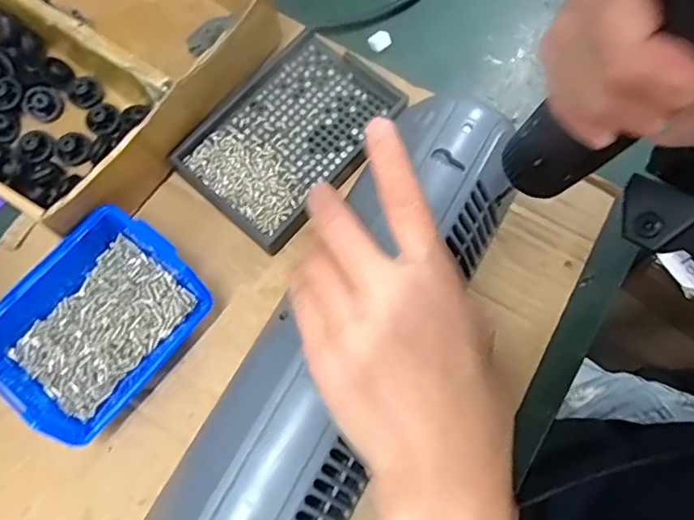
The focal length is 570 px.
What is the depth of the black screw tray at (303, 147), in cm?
37.8
